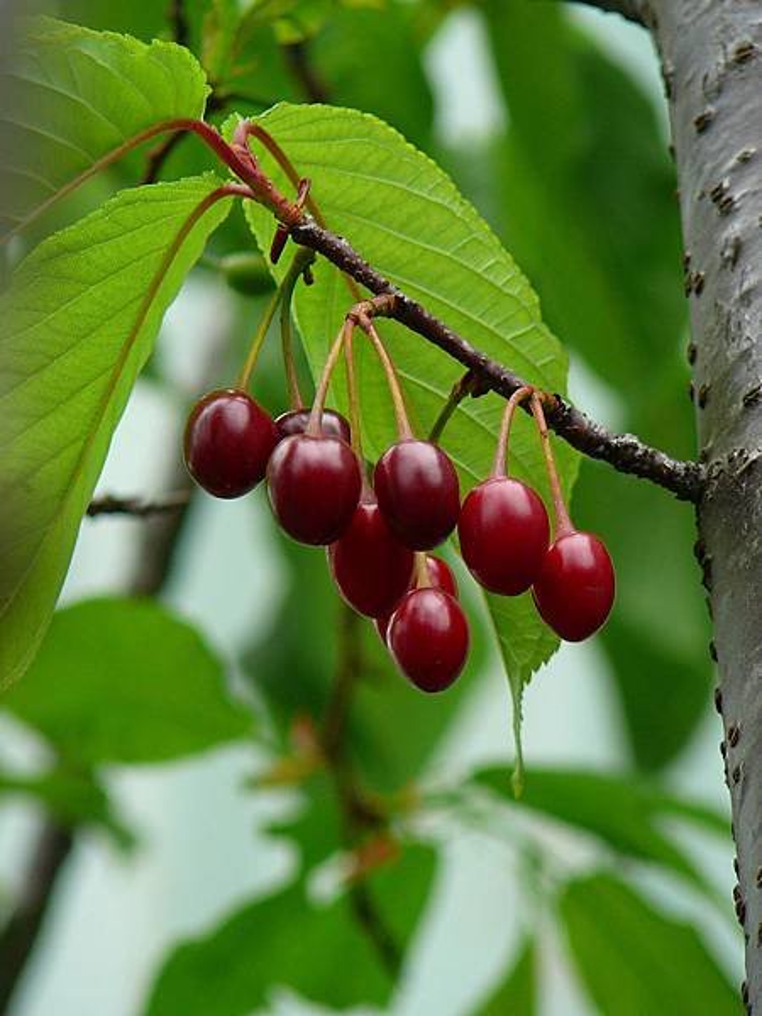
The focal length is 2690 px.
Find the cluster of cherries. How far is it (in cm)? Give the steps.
Location: (402, 519)
Endpoints: (192, 414), (601, 620)
Span in pixels = √((601 − 192)² + (620 − 414)²) = 458 px
Real span ≈ 5.5 cm
Depth = focal length × real span / span in pixels = 2690 × 5.5 / 458 = 32.3 cm
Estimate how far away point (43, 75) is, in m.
0.353
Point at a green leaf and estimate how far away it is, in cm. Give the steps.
Location: (436, 278)
Endpoints: (334, 110), (552, 649)
Span in pixels = √((552 − 334)² + (649 − 110)²) = 581 px
Real span ≈ 7.6 cm
Depth = focal length × real span / span in pixels = 2690 × 7.6 / 581 = 35.2 cm
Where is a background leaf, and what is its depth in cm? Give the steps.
Location: (612, 813)
Endpoints: (483, 769), (727, 833)
Span in pixels = √((727 − 483)² + (833 − 769)²) = 252 px
Real span ≈ 5.3 cm
Depth = focal length × real span / span in pixels = 2690 × 5.3 / 252 = 56.6 cm
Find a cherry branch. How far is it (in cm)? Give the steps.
Location: (412, 310)
Endpoints: (143, 132), (696, 498)
Span in pixels = √((696 − 143)² + (498 − 132)²) = 663 px
Real span ≈ 8.0 cm
Depth = focal length × real span / span in pixels = 2690 × 8.0 / 663 = 32.5 cm
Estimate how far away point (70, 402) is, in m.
0.347
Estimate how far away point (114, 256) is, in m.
0.340
